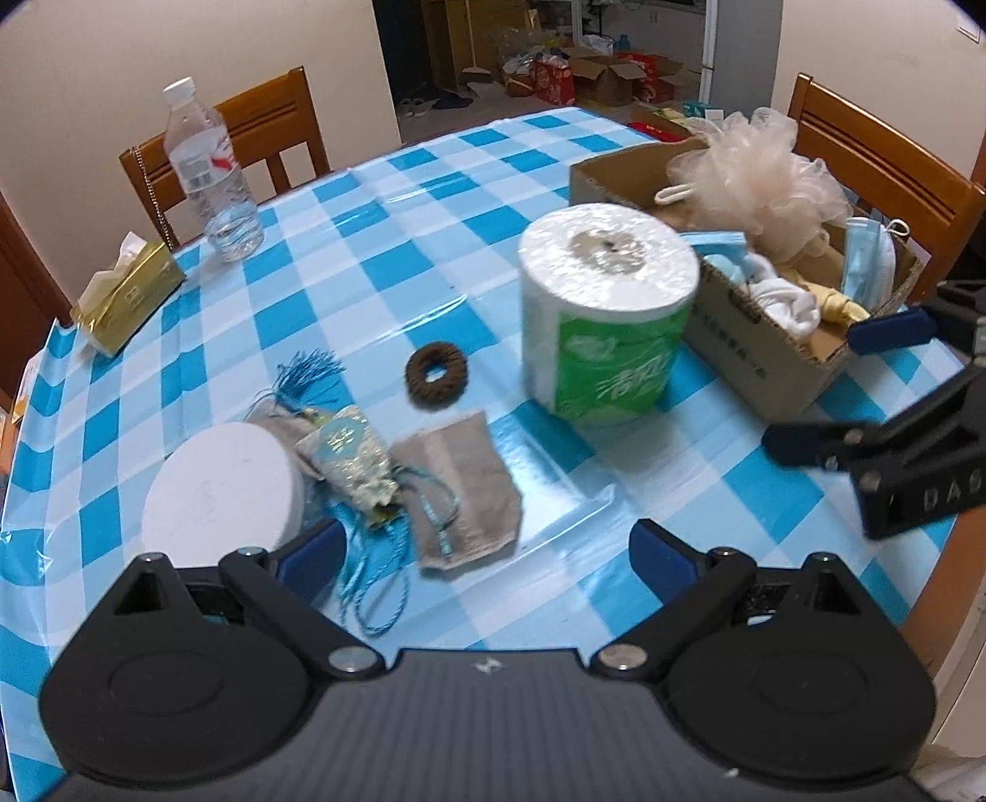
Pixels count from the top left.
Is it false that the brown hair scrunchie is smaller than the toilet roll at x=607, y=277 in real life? No
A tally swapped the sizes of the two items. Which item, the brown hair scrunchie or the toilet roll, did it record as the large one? The brown hair scrunchie
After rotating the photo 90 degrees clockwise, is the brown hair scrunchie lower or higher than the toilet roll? Higher
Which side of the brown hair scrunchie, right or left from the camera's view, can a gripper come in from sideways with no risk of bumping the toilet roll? Left
